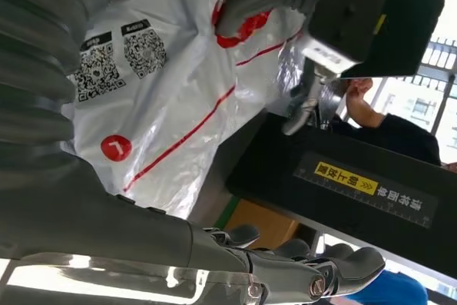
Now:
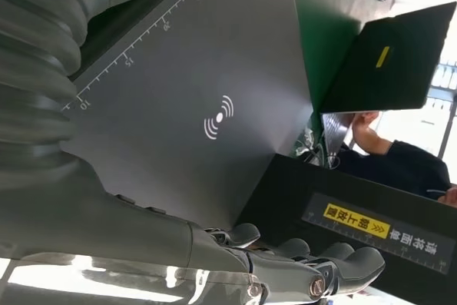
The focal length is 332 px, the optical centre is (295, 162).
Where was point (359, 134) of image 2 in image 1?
[353, 105]
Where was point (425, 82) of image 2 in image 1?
[418, 50]
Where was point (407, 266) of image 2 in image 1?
[392, 221]
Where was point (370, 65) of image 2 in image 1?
[368, 32]
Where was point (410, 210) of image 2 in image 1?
[398, 169]
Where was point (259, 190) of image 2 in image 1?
[253, 147]
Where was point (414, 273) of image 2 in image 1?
[398, 226]
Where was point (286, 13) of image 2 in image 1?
out of view
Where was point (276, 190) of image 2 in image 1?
[268, 148]
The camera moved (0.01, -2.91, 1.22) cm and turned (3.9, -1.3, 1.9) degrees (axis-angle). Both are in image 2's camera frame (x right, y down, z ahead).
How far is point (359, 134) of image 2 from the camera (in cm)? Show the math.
Match in image 1: (353, 105)
Lens distortion: small
Corrected for the turn = (353, 105) rotated by (-3.9, 1.3, -1.9) degrees = (359, 126)
Parallax in y = 126 − 134 = -8 px, too small to triangulate
Depth by eye ≈ 106.4 cm
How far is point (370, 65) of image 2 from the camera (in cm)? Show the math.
Match in image 1: (368, 32)
Lens distortion: small
Corrected for the turn = (368, 32) rotated by (-3.9, 1.3, -1.9) degrees = (370, 54)
Parallax in y = 54 − 65 = -11 px
Pixels from centre = 54 − 162 = -108 px
Depth = (focal length × move down − pixels from centre × move ahead) / parallax = (332 × (-2.91) − (-108) × 1.22) / (-11) = (-966.12 − (-131.76)) / (-11) = -834.36 / (-11) = 75.9 cm
